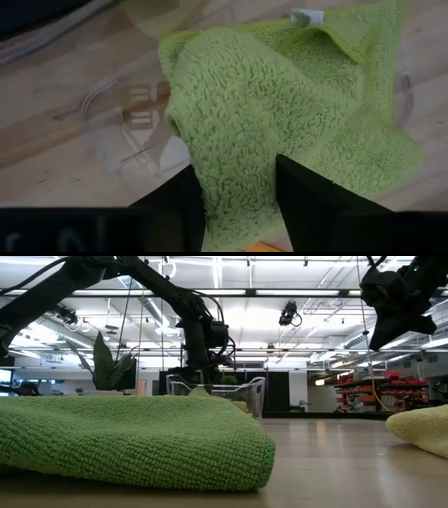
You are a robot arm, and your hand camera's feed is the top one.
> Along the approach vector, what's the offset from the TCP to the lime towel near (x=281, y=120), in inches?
The lime towel near (x=281, y=120) is 0.4in ahead.
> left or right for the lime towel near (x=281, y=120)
Easy: right.
